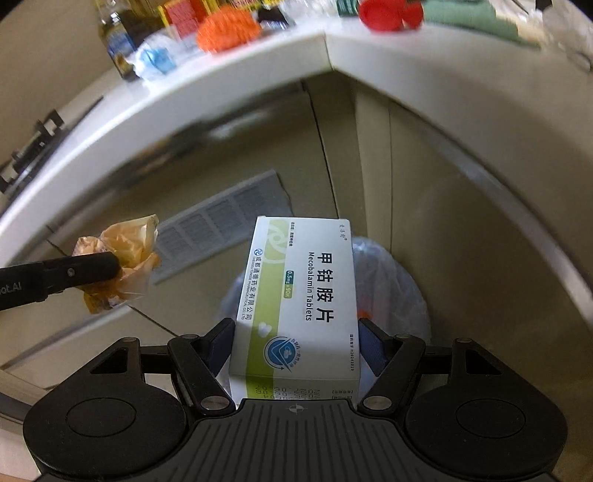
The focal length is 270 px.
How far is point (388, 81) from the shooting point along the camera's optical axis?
0.145 m

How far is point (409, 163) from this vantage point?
219mm

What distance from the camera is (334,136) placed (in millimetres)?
293

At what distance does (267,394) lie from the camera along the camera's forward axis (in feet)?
0.394

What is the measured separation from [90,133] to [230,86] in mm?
160

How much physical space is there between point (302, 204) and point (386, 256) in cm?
12.4

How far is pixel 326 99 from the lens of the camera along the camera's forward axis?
0.256 m

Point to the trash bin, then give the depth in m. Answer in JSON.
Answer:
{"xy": [393, 293], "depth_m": 0.316}

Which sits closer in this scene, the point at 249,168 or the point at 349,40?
the point at 349,40

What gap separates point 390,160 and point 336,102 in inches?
3.34

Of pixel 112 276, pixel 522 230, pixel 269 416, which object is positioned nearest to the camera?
pixel 269 416

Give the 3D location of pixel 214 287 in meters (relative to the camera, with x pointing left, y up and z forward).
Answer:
(0.125, -0.049, 0.419)

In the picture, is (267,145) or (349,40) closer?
(349,40)

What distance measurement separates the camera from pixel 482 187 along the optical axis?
0.460 feet

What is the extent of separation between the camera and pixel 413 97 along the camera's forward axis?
5.18 inches

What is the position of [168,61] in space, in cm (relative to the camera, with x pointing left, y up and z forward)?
(15.7, 24.1, 25.5)

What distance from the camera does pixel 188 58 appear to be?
301mm

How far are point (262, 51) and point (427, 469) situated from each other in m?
0.259
